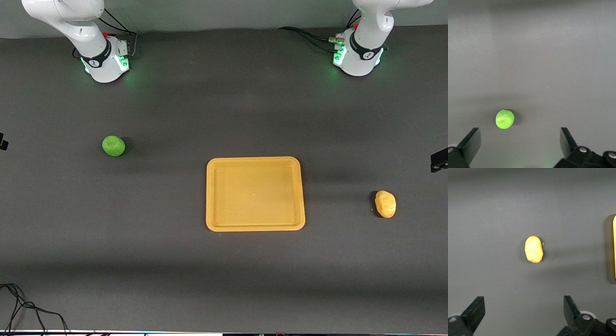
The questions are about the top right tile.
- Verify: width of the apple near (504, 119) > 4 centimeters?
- yes
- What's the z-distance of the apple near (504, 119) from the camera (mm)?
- Along the camera's viewing axis, the apple near (504, 119) is 539 millimeters out.
